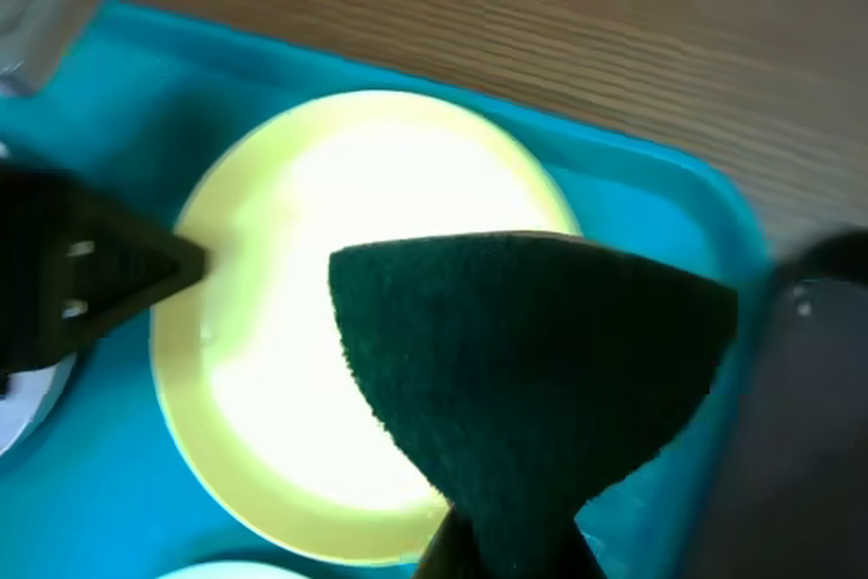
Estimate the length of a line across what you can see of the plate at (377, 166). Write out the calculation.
True size: about 18.7 cm
Edge pixels: (241, 519), (435, 99)
Apparent size = sqrt((435 - 241)^2 + (519 - 99)^2) = 463 px
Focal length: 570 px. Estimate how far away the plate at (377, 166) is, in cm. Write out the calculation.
Distance = focal length * true size / apparent size = 570 * 18.7 / 463 = 23.0 cm
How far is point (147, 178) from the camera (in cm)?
27.4
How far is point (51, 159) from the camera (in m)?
0.288
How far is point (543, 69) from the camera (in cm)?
23.6
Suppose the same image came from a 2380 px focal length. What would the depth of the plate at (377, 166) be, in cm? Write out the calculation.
Distance = focal length * true size / apparent size = 2380 * 18.7 / 463 = 96.1 cm
